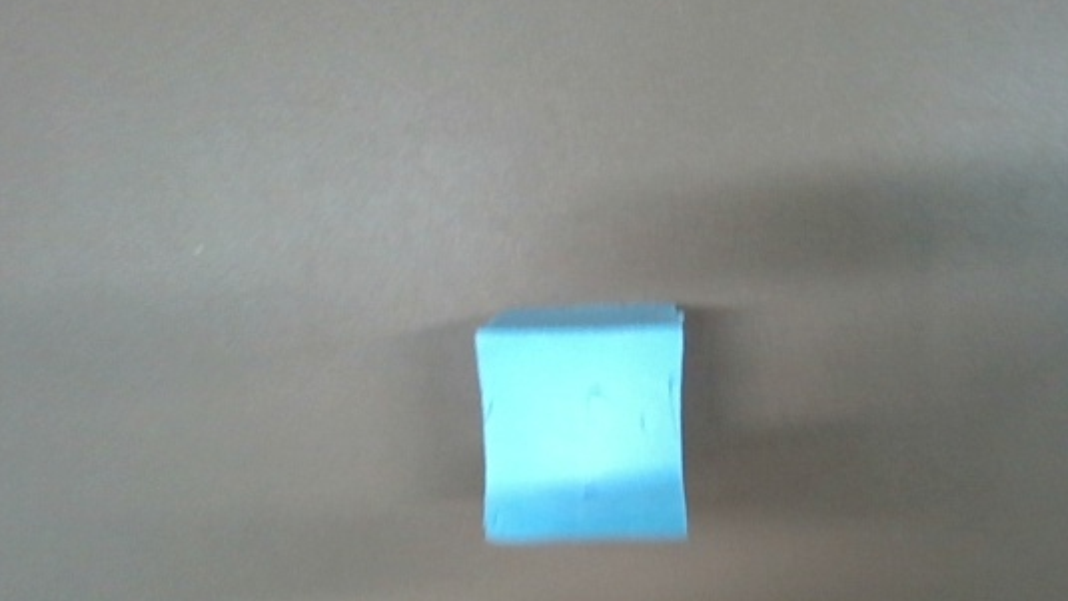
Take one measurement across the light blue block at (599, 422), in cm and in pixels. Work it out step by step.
Real size ≈ 5.5 cm
Edge pixels: (484, 426), (679, 420)
Apparent size = √((679 - 484)² + (426 - 420)²) = 195 px
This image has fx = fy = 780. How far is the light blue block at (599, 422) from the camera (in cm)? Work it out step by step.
Depth = focal length · real size / apparent size = 780 · 5.5 / 195 = 22.0 cm
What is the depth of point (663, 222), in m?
0.259
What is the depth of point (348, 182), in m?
0.259
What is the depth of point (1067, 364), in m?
0.265
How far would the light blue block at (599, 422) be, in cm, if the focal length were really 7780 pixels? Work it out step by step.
Depth = focal length · real size / apparent size = 7780 · 5.5 / 195 = 219.4 cm
